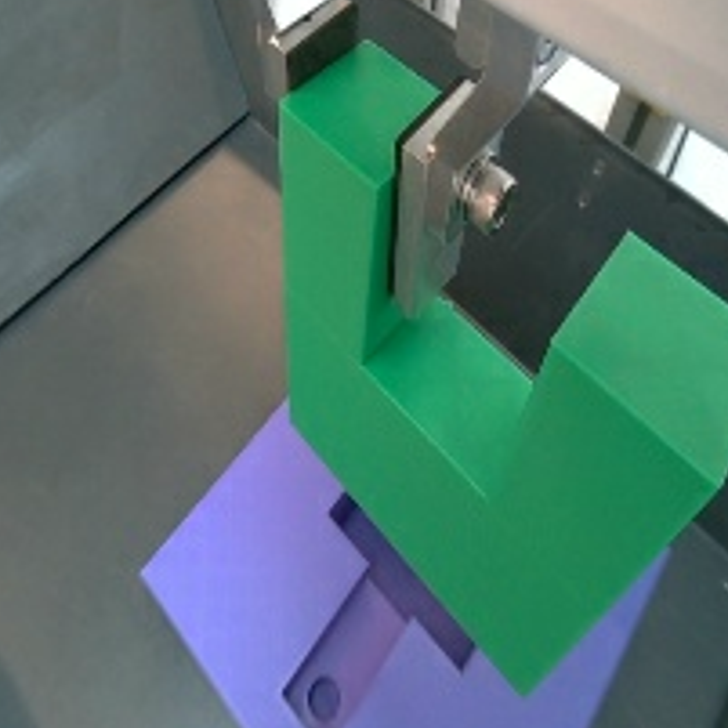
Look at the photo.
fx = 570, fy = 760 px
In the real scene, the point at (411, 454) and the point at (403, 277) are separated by 39 mm, point to point.
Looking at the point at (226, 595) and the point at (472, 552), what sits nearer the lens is the point at (472, 552).
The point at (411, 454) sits 153 mm from the camera.
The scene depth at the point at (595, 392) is 101 mm.
